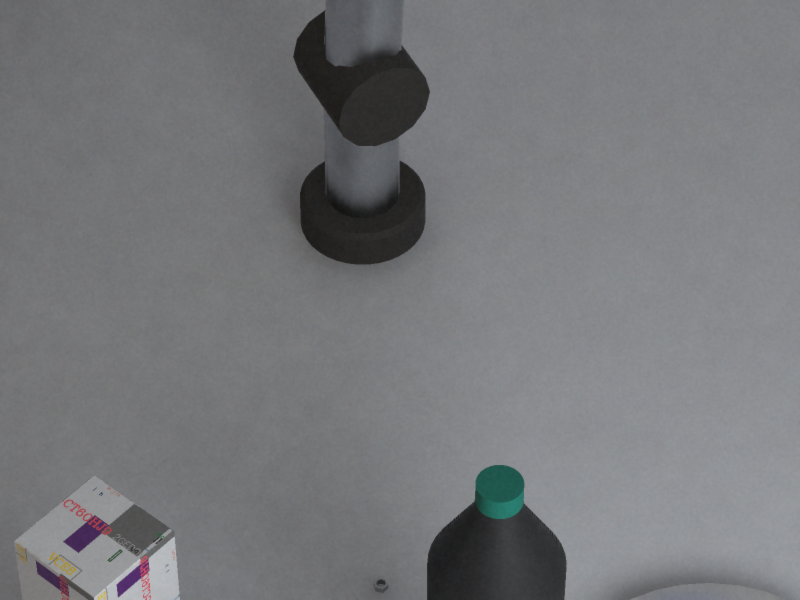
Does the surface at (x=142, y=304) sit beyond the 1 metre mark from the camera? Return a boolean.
True
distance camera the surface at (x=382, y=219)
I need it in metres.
2.44 metres
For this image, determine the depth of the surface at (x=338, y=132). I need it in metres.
2.38 metres
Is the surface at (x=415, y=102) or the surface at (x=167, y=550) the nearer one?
The surface at (x=167, y=550)
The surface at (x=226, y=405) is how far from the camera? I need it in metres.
2.35 metres
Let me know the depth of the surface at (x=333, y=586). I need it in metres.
2.24 metres
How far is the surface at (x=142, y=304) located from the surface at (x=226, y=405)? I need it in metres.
0.13 metres
